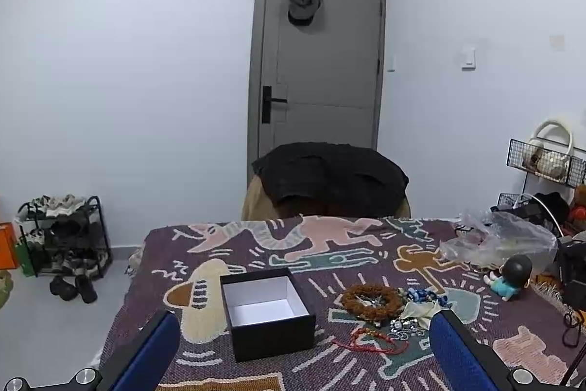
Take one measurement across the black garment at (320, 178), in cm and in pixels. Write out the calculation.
True span: about 48.4 cm
Edges: (255, 174), (406, 184)
Span in pixels = sqrt((406 - 255)^2 + (184 - 174)^2) = 151 px
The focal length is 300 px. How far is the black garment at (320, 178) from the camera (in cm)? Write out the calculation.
Distance from the camera = focal length * true span / span in pixels = 300 * 48.4 / 151 = 96.2 cm
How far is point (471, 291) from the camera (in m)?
0.497
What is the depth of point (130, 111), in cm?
152.1
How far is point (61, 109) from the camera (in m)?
1.349
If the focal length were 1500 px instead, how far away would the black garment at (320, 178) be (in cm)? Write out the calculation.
Distance from the camera = focal length * true span / span in pixels = 1500 * 48.4 / 151 = 480.8 cm
